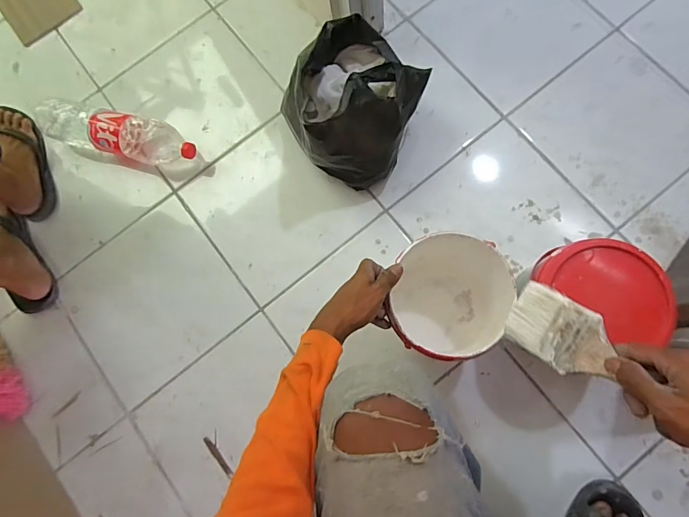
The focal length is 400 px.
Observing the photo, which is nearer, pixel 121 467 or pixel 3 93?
pixel 121 467

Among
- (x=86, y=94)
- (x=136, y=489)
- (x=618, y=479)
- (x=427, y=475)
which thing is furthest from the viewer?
(x=86, y=94)

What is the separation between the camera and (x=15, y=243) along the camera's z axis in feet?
2.505

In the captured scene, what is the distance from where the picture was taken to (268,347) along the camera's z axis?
74.7cm

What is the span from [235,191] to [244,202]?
3.4cm

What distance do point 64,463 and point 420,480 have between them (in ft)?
2.342

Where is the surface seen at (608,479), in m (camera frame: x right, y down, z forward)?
(0.432, 0.361, 0.636)

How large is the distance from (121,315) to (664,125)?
3.601 feet

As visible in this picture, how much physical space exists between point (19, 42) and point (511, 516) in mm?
1375

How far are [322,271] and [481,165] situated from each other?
367mm

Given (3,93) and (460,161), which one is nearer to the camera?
(460,161)

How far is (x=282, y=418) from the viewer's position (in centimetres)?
39.6

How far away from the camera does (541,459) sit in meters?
0.670

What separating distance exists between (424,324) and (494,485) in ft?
0.949

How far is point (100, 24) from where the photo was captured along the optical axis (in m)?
0.927

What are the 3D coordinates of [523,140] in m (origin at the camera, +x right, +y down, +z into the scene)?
(0.347, -0.227, 0.759)

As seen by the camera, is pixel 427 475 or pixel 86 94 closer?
pixel 427 475

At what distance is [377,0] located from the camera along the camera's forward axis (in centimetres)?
74.9

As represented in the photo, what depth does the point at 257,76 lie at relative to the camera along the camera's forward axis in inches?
33.57

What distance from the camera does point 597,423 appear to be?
0.659m

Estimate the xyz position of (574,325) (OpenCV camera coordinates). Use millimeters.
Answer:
(244, 70, 413)

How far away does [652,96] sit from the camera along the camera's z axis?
743mm

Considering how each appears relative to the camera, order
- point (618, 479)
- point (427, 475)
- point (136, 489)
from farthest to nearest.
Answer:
point (136, 489)
point (618, 479)
point (427, 475)
